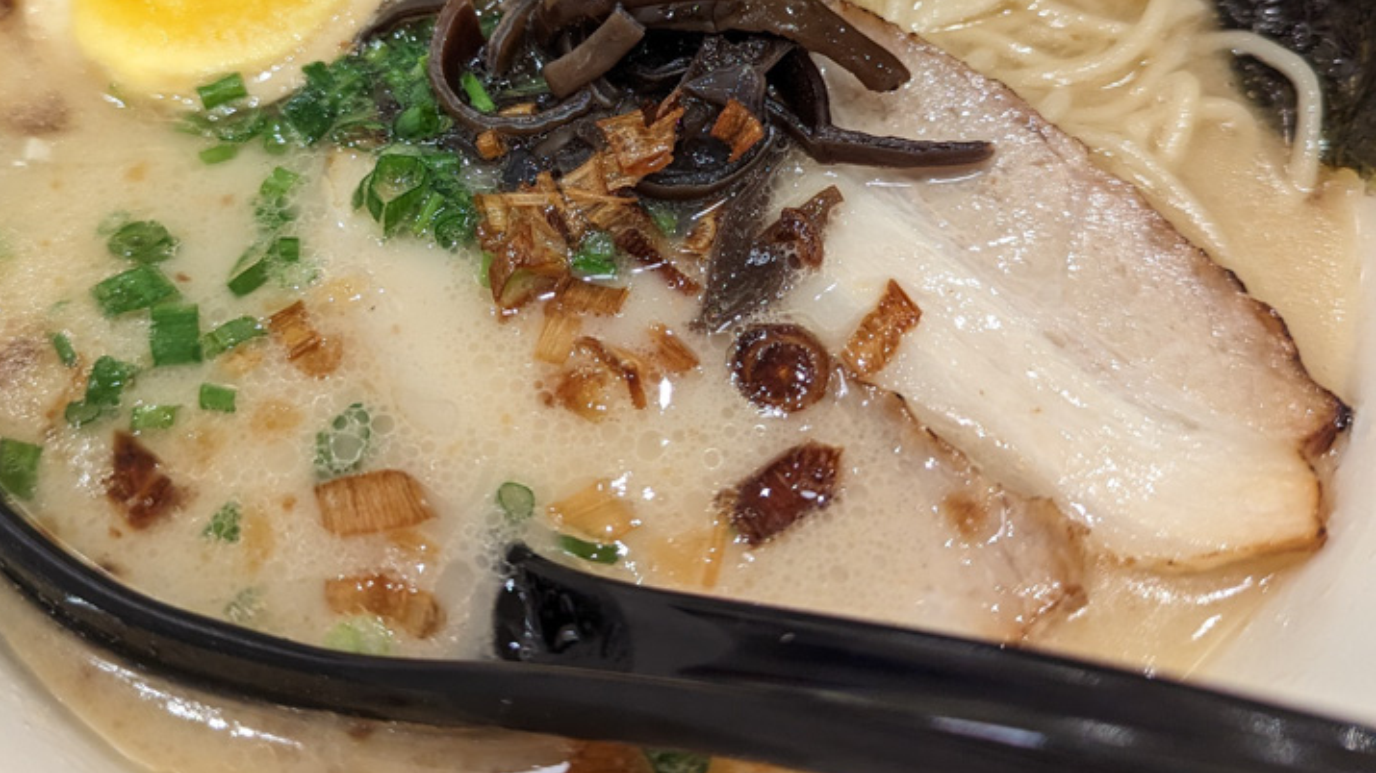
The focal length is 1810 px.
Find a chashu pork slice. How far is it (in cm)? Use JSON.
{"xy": [1076, 331], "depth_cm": 19.8}
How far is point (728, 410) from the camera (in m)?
0.195
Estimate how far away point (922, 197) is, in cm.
20.6
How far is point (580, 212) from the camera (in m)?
0.201
